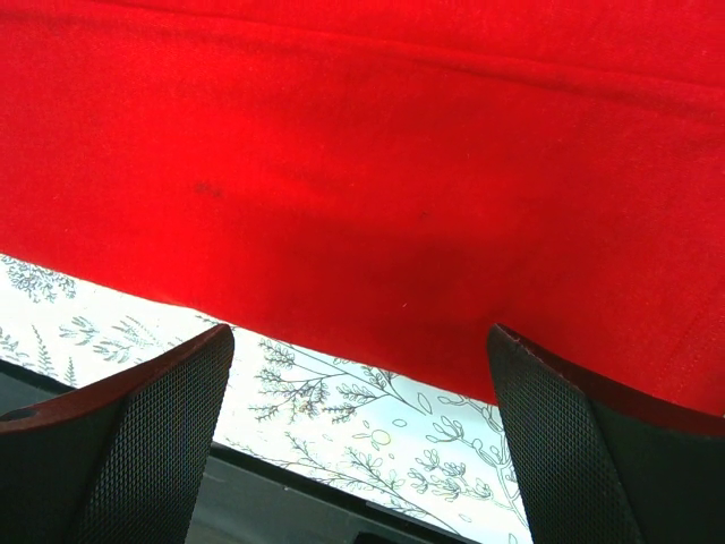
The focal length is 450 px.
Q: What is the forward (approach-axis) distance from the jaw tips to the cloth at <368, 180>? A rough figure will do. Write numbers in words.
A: Forty-four millimetres
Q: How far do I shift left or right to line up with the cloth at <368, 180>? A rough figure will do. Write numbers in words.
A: Three millimetres right
